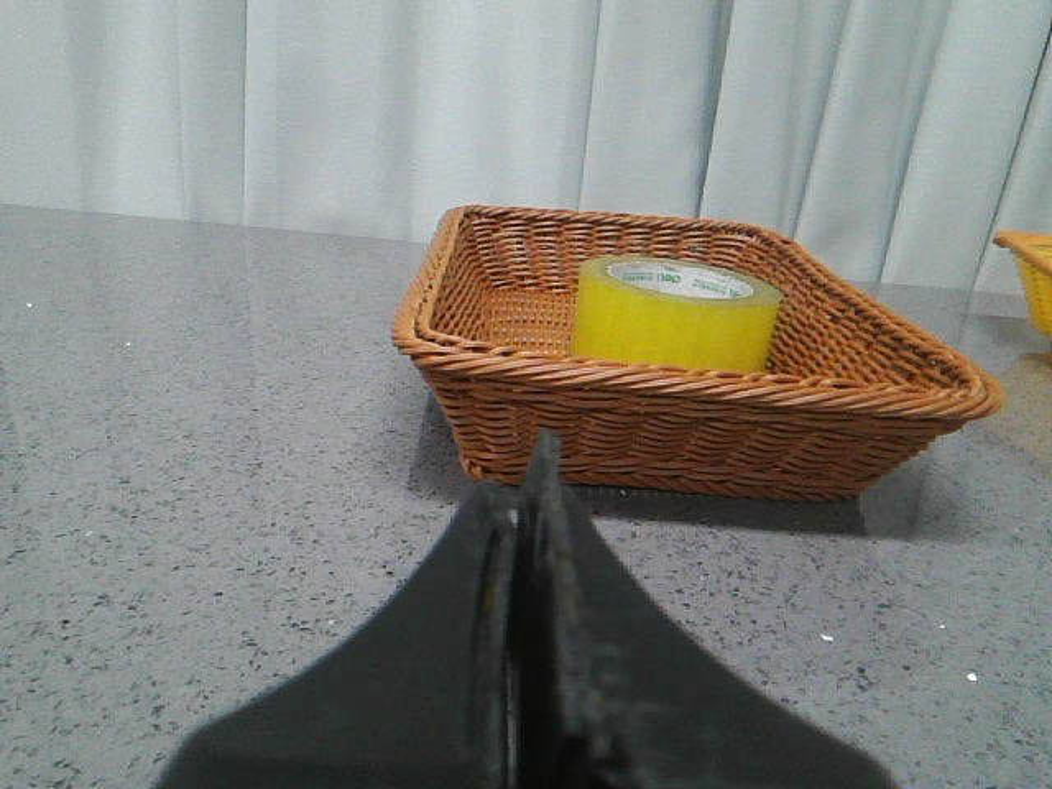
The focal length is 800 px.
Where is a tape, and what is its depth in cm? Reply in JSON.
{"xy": [655, 311], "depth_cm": 40.2}
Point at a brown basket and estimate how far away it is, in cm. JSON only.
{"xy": [860, 387], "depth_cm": 30.1}
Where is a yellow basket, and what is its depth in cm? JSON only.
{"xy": [1024, 245], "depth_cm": 61.1}
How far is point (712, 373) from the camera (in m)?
0.299
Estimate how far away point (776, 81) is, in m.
0.725
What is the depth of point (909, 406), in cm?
29.5
